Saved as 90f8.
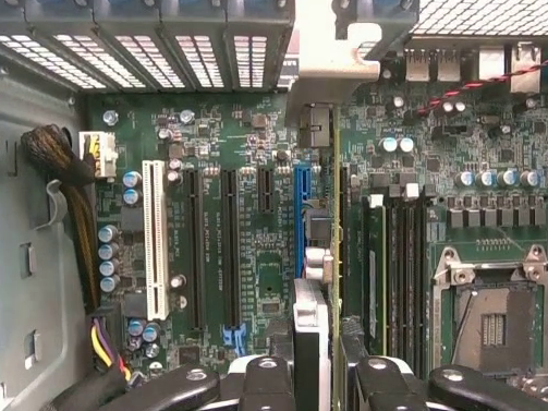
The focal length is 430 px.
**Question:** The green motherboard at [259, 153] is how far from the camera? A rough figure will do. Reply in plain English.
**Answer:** It's roughly 0.24 m from the lens.

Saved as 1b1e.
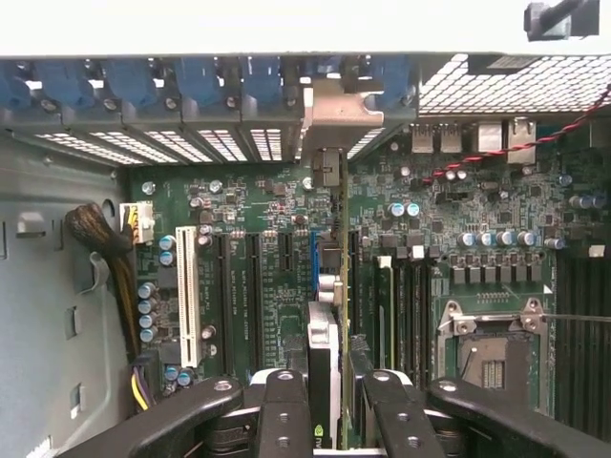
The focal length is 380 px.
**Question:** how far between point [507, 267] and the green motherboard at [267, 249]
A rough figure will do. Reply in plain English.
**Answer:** 0.16 m

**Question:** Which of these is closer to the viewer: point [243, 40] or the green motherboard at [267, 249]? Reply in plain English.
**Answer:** I'd say point [243, 40].

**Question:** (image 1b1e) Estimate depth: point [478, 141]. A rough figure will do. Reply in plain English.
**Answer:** Roughly 0.22 m.

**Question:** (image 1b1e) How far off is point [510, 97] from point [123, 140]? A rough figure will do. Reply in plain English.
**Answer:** roughly 0.18 m

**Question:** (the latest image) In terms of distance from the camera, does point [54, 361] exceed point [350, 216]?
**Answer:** no

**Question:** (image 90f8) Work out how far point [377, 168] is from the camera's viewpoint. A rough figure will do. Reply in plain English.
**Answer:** About 0.25 m from the camera.

